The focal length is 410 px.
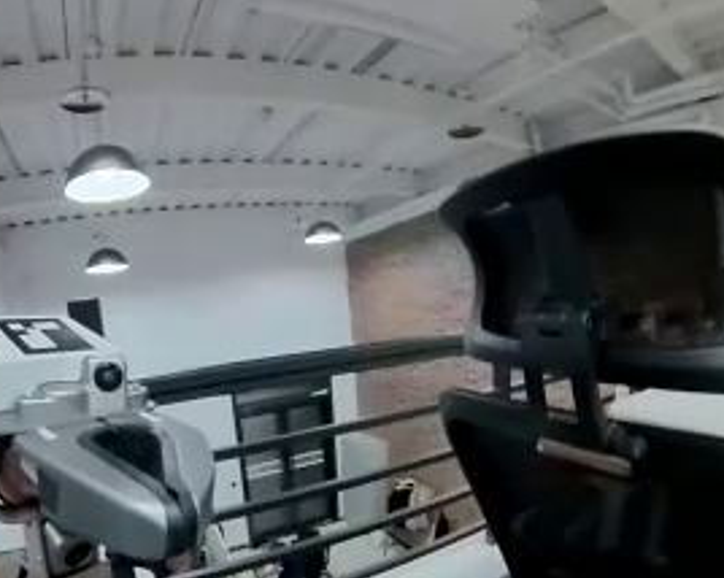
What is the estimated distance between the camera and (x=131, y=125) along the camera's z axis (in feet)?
10.900

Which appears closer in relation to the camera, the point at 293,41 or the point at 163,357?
the point at 293,41

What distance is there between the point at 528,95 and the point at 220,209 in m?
4.438

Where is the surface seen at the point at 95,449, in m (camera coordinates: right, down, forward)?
(-0.118, 0.068, 0.146)

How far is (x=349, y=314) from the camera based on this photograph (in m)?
7.675

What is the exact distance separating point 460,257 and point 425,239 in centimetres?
70.4

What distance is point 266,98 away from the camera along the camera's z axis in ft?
9.795

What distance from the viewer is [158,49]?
2.515 meters

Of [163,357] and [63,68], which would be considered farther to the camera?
[163,357]

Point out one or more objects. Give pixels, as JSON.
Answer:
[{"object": "chair", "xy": [665, 479]}]

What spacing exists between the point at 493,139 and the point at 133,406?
4.753 metres

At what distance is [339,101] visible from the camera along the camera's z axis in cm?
332.4

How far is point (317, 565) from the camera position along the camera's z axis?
5096 mm

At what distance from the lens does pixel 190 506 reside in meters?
0.125

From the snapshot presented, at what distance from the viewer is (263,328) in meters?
6.640

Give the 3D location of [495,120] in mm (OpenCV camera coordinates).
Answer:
(1389, -1725, 4420)

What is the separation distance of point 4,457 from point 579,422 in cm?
41.4
